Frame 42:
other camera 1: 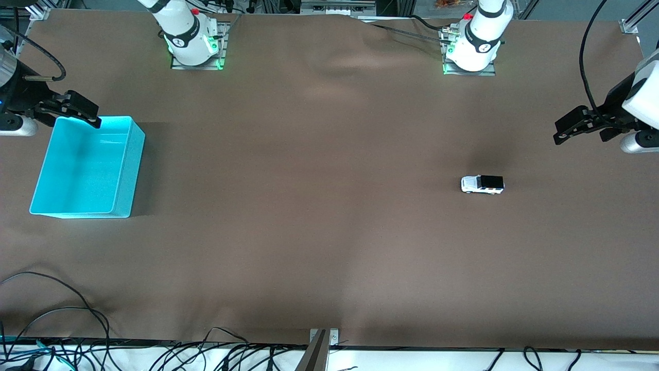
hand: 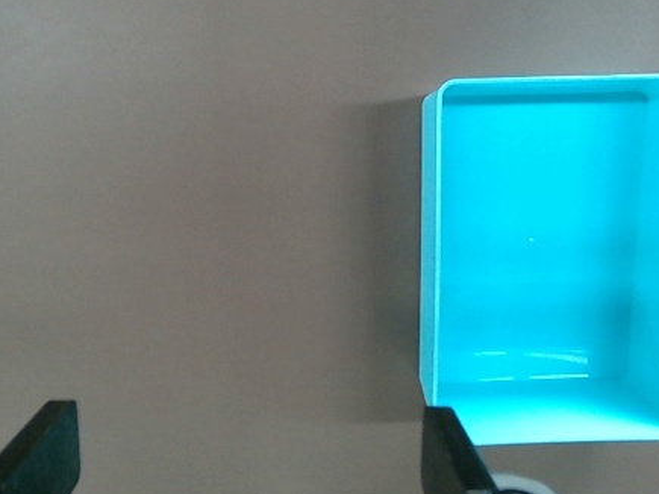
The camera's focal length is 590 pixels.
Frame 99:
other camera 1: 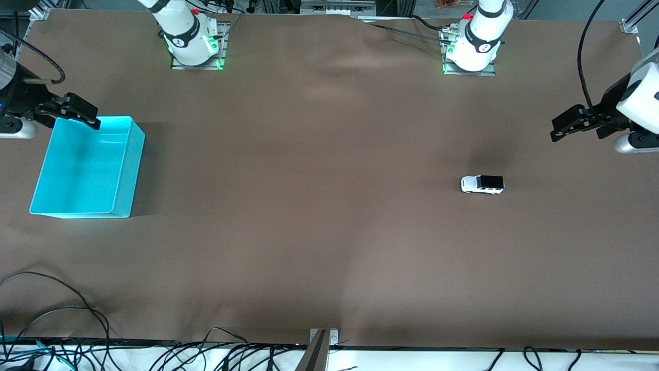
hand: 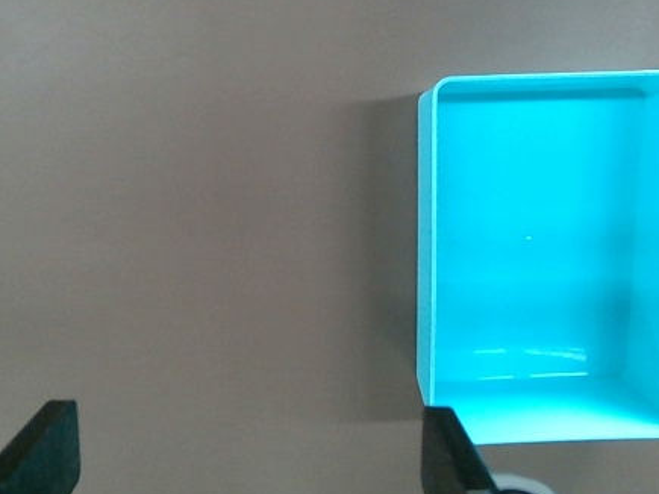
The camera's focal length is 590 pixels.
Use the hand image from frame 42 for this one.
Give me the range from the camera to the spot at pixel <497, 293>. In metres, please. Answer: 0.62 metres
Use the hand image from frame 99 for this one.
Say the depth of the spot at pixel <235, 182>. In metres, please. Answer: 0.57 metres
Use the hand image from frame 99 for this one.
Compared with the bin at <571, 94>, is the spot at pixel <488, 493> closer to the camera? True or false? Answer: true
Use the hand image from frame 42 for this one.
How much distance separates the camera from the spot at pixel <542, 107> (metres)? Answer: 0.57 metres
